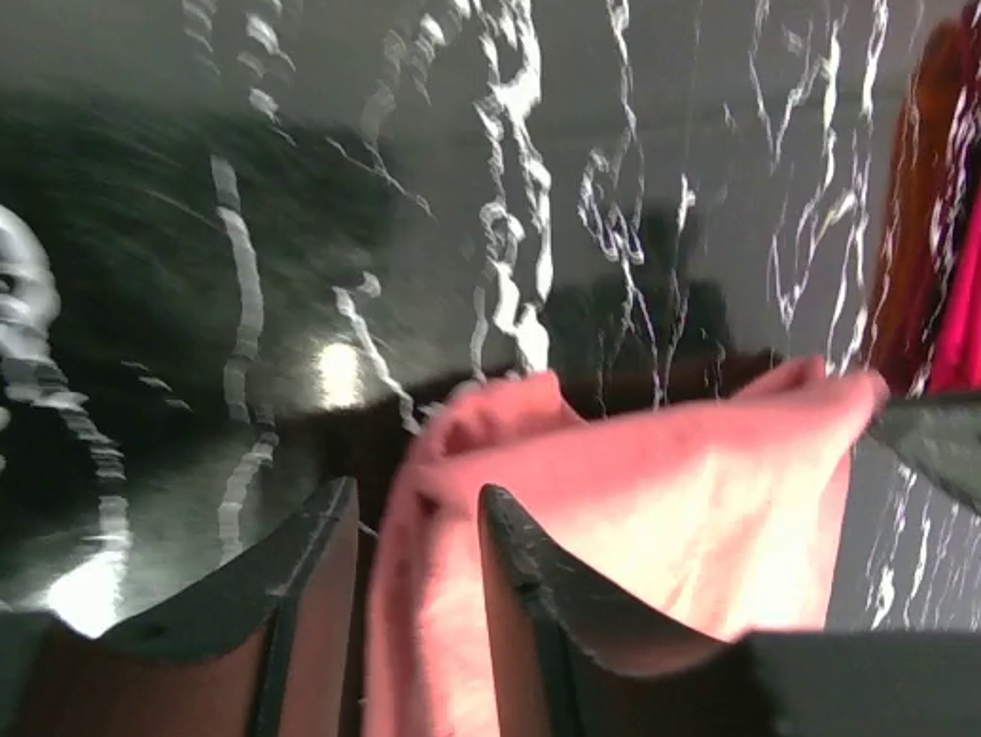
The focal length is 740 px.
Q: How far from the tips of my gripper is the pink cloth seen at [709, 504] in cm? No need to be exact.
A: Roughly 11 cm.
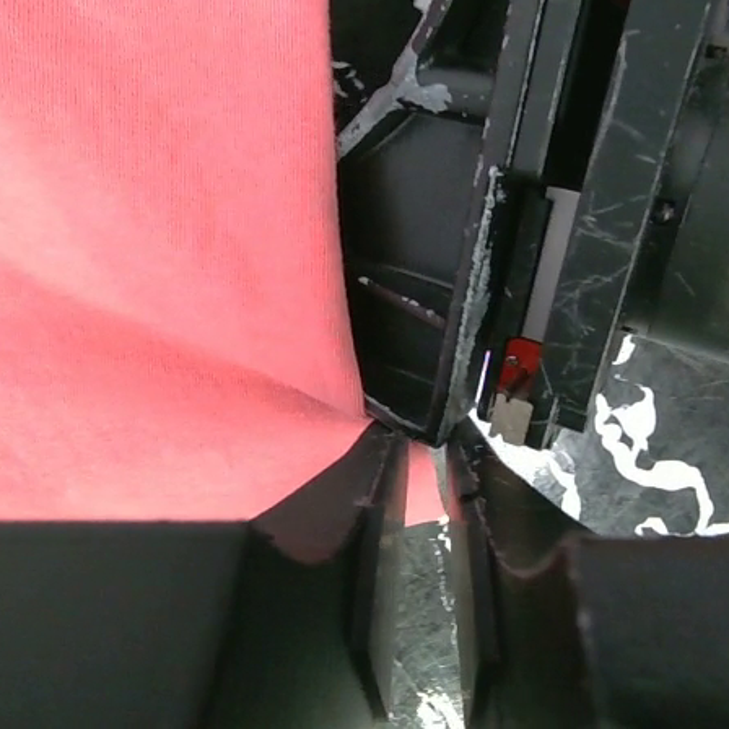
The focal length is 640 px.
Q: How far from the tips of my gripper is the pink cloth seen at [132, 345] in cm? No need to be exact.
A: Roughly 7 cm.
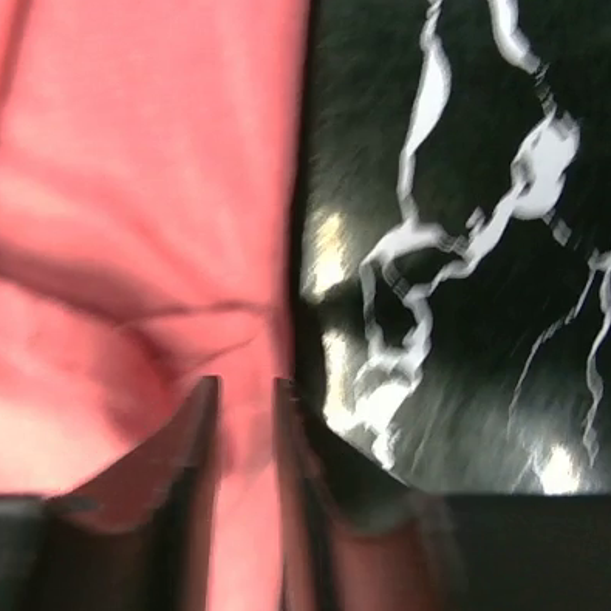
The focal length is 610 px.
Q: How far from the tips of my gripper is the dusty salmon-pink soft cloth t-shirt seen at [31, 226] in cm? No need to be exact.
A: Roughly 10 cm.
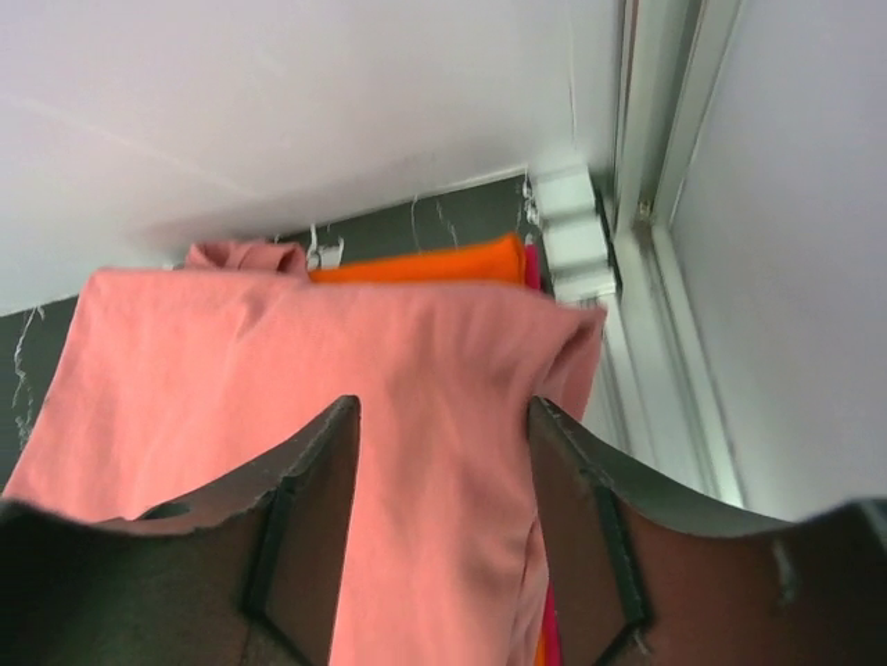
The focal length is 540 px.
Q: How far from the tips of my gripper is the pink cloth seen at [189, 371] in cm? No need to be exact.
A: Roughly 13 cm.
